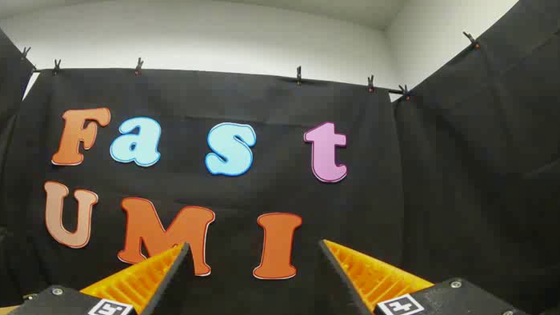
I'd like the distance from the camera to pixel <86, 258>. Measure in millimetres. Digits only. 690
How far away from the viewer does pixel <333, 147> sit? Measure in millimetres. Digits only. 1095
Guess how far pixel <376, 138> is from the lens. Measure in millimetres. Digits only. 1150
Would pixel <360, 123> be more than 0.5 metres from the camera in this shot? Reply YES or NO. YES
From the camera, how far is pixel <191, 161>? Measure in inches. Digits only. 37.3
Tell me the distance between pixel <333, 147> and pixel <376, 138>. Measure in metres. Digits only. 0.230
